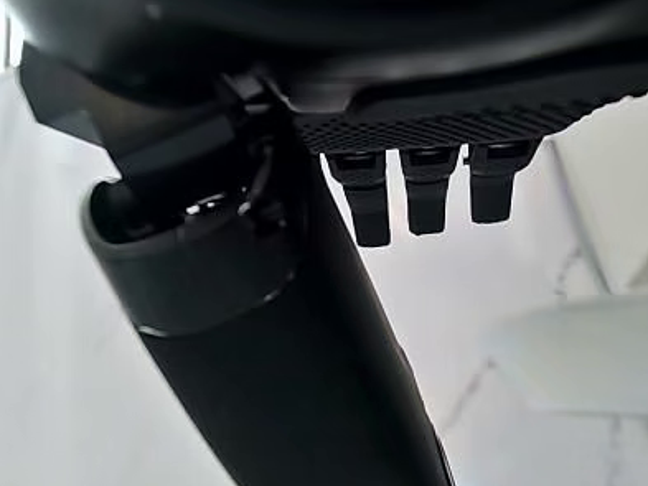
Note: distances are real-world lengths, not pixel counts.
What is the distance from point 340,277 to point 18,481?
76.1cm

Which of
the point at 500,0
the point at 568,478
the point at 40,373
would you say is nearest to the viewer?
the point at 500,0

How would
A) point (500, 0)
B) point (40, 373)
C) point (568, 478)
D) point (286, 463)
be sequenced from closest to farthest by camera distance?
point (500, 0)
point (286, 463)
point (568, 478)
point (40, 373)

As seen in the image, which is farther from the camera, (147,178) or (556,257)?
(556,257)

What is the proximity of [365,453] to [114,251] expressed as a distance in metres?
0.044

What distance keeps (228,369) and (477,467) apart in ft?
1.544

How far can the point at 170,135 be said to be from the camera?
0.187ft

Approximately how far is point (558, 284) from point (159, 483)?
490 mm

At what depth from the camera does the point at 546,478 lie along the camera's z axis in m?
0.431

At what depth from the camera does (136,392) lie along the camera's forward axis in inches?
24.20

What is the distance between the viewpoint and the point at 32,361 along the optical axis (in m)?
0.697

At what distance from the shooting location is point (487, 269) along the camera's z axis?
512 mm

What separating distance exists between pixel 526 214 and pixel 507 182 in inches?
15.40

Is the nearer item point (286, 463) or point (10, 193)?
point (286, 463)

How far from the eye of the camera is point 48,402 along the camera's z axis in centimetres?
66.5

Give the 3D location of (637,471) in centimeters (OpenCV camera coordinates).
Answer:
(27.2, 19.9, 40.4)

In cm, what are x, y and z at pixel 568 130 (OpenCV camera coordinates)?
(22.9, -10.4, 46.7)

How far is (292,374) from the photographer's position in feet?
0.209

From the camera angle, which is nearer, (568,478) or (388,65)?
(388,65)

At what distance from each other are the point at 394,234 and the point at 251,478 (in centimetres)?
50.5

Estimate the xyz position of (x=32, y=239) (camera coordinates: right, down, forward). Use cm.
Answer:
(-43.1, -0.2, 77.2)

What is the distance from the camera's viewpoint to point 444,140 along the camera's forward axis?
0.259ft

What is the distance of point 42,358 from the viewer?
692 mm
